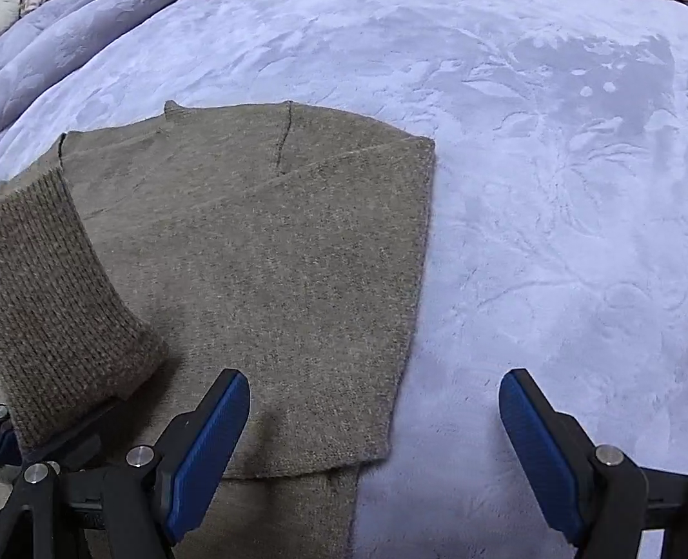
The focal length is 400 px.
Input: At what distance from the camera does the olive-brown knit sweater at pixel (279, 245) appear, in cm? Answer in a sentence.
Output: The olive-brown knit sweater at pixel (279, 245) appears at a camera distance of 17.7 cm.
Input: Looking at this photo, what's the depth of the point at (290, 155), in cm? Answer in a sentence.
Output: The point at (290, 155) lies at roughly 20.1 cm from the camera.
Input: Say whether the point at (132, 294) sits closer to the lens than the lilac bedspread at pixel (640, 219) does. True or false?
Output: False.
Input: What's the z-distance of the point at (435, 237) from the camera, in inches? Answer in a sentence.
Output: Relative to the camera, the point at (435, 237) sits at a depth of 6.8 in.
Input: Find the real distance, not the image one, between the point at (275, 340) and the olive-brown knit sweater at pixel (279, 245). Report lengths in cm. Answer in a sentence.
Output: The actual distance between the point at (275, 340) and the olive-brown knit sweater at pixel (279, 245) is close to 4.3 cm.
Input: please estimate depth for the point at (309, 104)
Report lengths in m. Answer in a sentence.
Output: The z-distance from the camera to the point at (309, 104) is 0.225 m.
